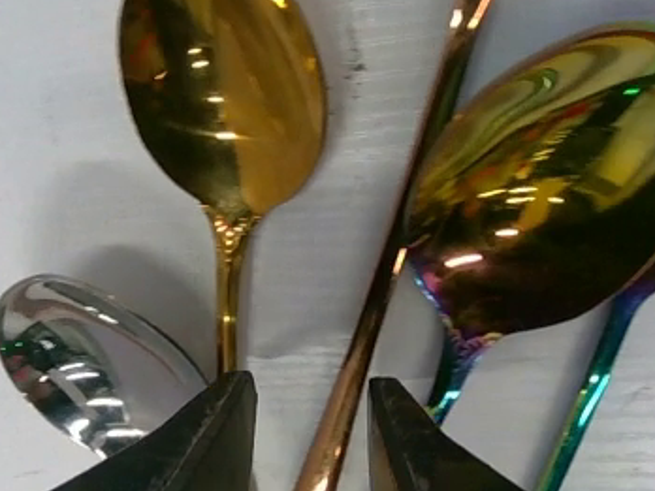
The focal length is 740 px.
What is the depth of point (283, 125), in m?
0.117
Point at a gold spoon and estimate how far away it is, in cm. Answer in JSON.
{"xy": [217, 49], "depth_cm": 10.9}
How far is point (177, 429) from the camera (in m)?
0.110
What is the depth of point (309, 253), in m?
0.145
